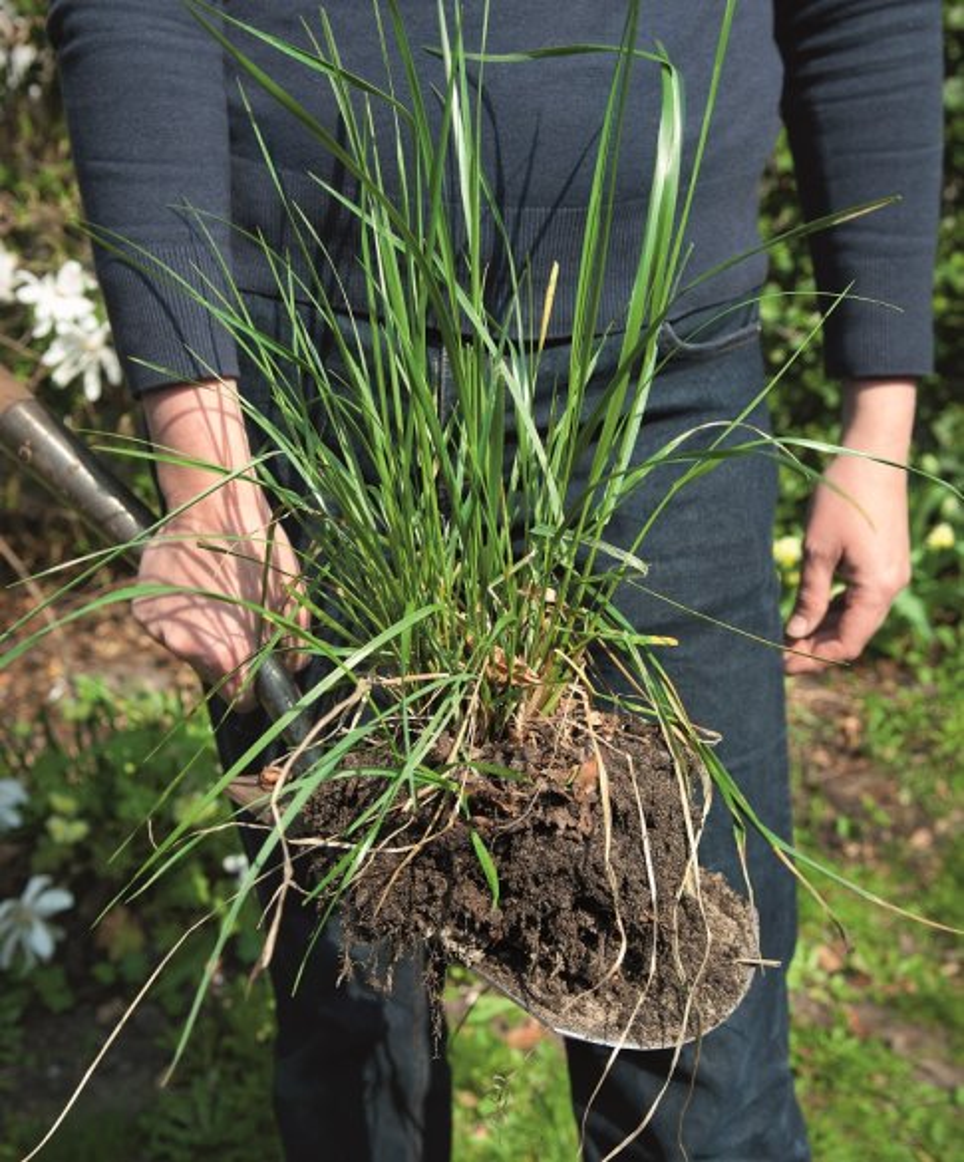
Q1. Camera distance of the white flower at column 84, row 356 in centimeters? Leave out the unit.
A1. 199.4

Q2. So is the soil clump further from the camera than 70 centimetres, would you say? Return a boolean.
A2. True

Q3. How far into the scene is the point at column 712, row 211, counting from the camera in centimeters? Leave out the unit.
A3. 115.1

Q4. I want to know how far the point at column 239, row 0 is from the camera. Report lengths in centimeters. Leave out the unit.
A4. 108.5

Q5. How far does the camera sit from the point at column 134, row 847 in centimeters? Leave out the unit.
A5. 188.9

Q6. If I'm looking through this camera, how far away is the point at column 815, row 68 in centimeters? Leave out the unit.
A6. 122.7

